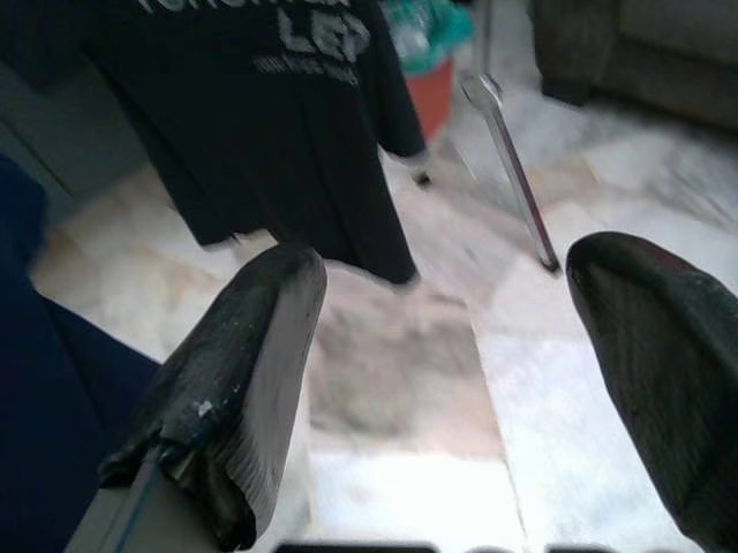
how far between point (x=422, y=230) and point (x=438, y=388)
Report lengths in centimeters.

Best guess: 34.9 centimeters.

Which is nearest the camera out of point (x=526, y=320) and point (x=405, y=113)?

The nearer one is point (x=405, y=113).

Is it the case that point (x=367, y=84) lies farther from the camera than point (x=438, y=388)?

No.

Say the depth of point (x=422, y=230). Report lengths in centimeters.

About 98.9 centimeters.

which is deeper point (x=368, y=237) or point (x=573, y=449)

It would be point (x=573, y=449).

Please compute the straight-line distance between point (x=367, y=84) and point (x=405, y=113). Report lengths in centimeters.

Approximately 4.7 centimeters.

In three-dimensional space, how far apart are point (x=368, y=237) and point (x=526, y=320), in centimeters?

Close to 41.5 centimeters.

